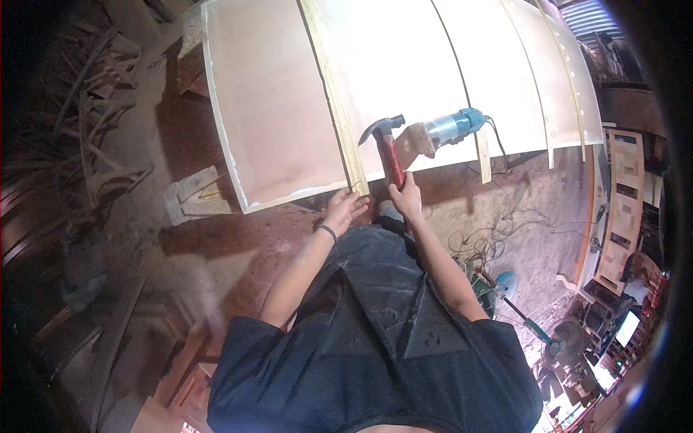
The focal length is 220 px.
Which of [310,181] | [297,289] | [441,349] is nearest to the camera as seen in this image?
[441,349]

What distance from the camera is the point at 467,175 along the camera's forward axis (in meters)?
1.383

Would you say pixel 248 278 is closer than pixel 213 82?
No

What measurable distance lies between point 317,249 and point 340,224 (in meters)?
0.091

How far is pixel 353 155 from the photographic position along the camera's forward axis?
1.858ft

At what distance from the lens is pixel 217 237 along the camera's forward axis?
142.3 centimetres

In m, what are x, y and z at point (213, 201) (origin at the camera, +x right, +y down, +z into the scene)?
(-0.425, -0.074, 0.669)

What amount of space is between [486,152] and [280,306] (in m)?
0.727

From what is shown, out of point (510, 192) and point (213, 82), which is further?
point (510, 192)

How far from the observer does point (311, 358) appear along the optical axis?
0.214m

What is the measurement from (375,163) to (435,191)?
86.8 cm

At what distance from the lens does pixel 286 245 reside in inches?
59.69

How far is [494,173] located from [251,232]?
1.808m

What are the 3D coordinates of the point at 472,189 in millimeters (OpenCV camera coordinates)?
(997, -246, 1421)

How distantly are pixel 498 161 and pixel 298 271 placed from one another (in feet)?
5.283

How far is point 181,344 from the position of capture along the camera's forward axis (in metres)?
1.546

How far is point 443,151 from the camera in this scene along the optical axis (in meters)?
0.604

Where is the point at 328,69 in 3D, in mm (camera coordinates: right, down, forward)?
(-27, -403, 481)

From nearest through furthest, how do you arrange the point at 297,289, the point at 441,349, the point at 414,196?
the point at 441,349, the point at 297,289, the point at 414,196

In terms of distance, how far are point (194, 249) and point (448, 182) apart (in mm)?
1918

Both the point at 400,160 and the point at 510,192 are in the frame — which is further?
the point at 510,192

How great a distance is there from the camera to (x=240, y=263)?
1.480 meters

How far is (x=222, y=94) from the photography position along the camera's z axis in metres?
0.482
